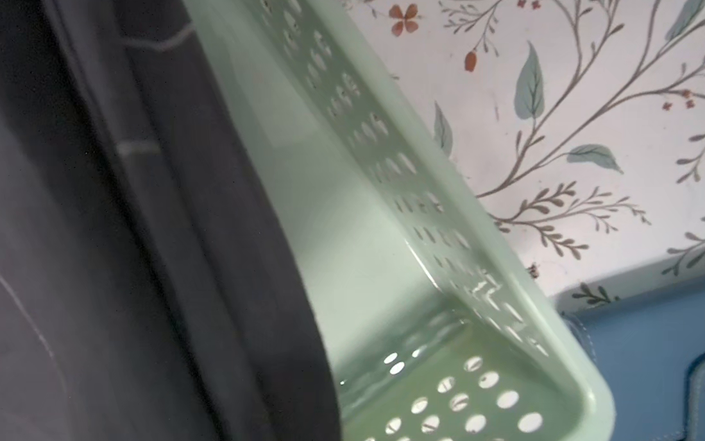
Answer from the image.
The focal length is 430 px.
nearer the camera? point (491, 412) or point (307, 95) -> point (491, 412)
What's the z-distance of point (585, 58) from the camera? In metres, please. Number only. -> 0.231
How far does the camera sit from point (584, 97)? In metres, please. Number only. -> 0.231
